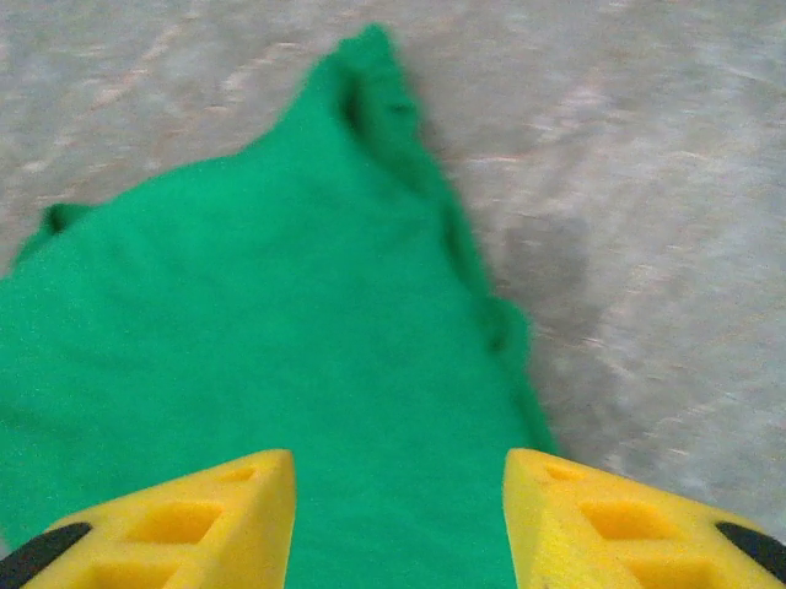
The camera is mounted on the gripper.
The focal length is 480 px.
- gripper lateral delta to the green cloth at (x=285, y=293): Left by 4cm
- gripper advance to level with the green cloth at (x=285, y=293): 9cm
